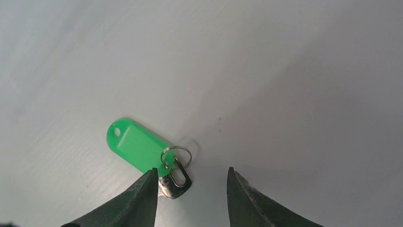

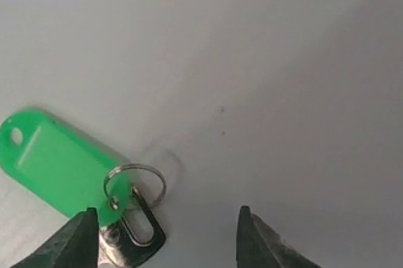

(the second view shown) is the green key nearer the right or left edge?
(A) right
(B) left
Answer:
B
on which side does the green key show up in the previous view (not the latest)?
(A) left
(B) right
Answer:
A
